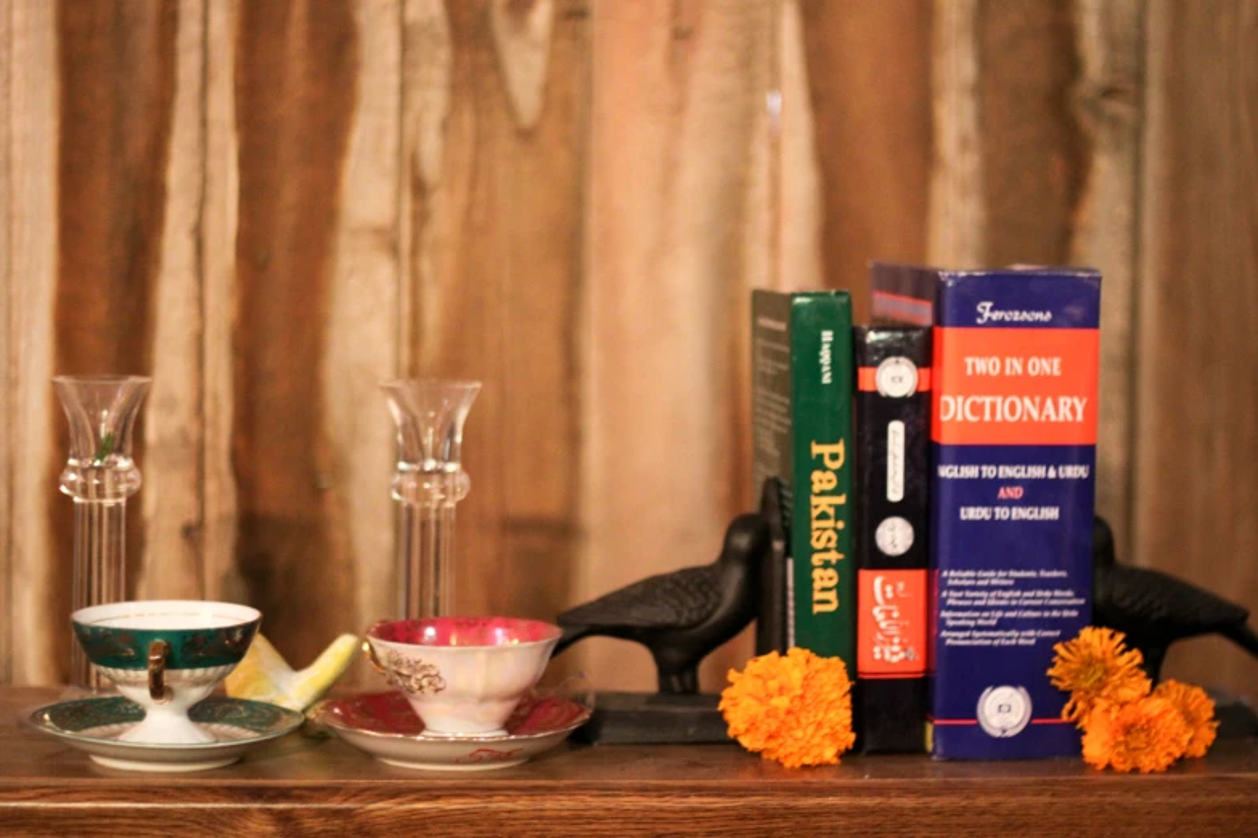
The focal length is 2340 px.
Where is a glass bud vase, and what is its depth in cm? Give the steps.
Pixel: (98, 492)
Edge pixels: (92, 691), (102, 376)
Span in pixels = √((102 − 92)² + (691 − 376)²) = 315 px
Physical span ≈ 17.0 cm
Distance from the camera = focal length × physical span ÷ span in pixels = 2340 × 17.0 ÷ 315 = 126.3 cm
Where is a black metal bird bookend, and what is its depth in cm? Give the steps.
Pixel: (673, 638)
Edge pixels: (606, 740), (755, 516)
Span in pixels = √((755 − 606)² + (740 − 516)²) = 269 px
Physical span ≈ 14.5 cm
Distance from the camera = focal length × physical span ÷ span in pixels = 2340 × 14.5 ÷ 269 = 126.1 cm
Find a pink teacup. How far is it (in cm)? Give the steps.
Pixel: (463, 667)
Edge pixels: (376, 665), (545, 668)
Span in pixels = √((545 − 376)² + (668 − 665)²) = 169 px
Physical span ≈ 8.4 cm
Distance from the camera = focal length × physical span ÷ span in pixels = 2340 × 8.4 ÷ 169 = 116.3 cm
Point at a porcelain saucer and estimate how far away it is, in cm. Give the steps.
Pixel: (445, 753)
Edge pixels: (310, 718), (580, 724)
Span in pixels = √((580 − 310)² + (724 − 718)²) = 270 px
Physical span ≈ 13.6 cm
Distance from the camera = focal length × physical span ÷ span in pixels = 2340 × 13.6 ÷ 270 = 117.9 cm
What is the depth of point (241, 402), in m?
1.408
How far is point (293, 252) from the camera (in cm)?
140.5
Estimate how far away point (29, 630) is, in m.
1.415
